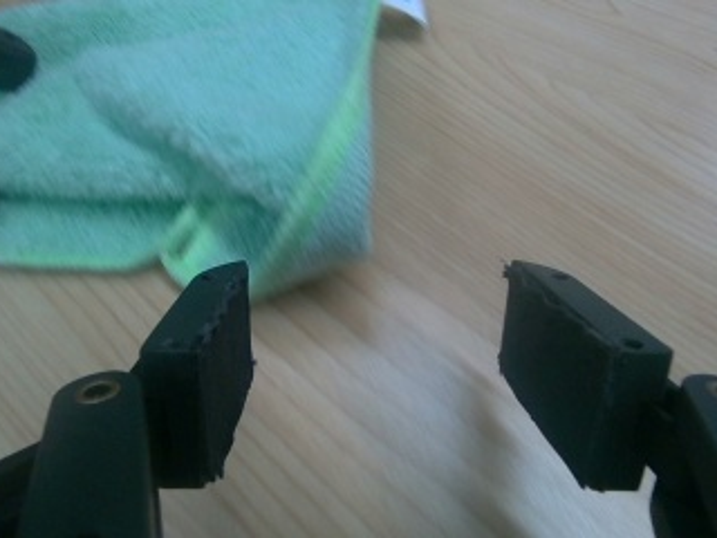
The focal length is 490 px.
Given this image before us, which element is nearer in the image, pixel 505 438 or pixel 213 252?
pixel 505 438

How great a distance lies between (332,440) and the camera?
12.4cm

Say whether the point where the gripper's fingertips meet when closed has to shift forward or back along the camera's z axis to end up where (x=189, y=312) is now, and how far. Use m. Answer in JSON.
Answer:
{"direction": "back", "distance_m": 0.035}

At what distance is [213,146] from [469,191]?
82 millimetres

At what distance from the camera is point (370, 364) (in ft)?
0.438

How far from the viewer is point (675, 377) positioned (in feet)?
0.418

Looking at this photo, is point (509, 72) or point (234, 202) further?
point (509, 72)

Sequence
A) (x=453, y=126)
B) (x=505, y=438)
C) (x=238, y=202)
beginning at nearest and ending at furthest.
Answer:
(x=505, y=438) → (x=238, y=202) → (x=453, y=126)

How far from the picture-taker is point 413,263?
0.486 ft

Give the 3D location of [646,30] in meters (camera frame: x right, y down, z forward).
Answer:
(0.112, -0.093, 0.194)

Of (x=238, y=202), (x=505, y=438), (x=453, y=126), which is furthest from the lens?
(x=453, y=126)

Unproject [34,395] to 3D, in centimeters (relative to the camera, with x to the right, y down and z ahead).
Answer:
(-9.3, 3.6, 13.4)

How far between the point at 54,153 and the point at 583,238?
177 millimetres

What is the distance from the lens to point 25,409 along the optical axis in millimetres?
132

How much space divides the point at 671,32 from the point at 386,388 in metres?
0.179

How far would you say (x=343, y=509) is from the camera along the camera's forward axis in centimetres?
11.6

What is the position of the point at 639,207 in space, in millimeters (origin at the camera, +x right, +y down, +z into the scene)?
(87, -19, 154)

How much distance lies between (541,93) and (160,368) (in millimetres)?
168

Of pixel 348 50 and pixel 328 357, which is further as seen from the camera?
pixel 348 50

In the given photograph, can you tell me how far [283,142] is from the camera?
0.477ft

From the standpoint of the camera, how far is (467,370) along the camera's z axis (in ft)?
0.430

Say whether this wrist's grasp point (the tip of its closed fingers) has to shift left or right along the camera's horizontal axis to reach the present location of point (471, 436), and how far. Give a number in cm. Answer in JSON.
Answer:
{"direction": "right", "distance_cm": 2.5}

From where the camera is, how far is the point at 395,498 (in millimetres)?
117

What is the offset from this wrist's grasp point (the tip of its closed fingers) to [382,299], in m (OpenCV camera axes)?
(0.003, 0.002, 0.030)

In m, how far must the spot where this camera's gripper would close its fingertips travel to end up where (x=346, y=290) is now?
0.033

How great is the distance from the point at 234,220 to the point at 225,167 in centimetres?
1.7

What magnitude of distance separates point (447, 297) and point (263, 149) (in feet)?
0.226
